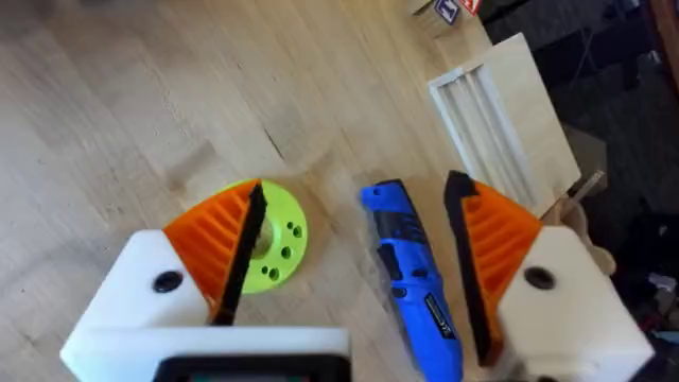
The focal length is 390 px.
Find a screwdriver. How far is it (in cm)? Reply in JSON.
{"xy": [408, 270], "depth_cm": 33.1}
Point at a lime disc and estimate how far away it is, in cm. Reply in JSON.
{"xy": [270, 233], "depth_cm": 30.9}
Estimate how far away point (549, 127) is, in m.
0.44
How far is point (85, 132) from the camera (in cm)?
26.9
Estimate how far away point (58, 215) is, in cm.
25.5
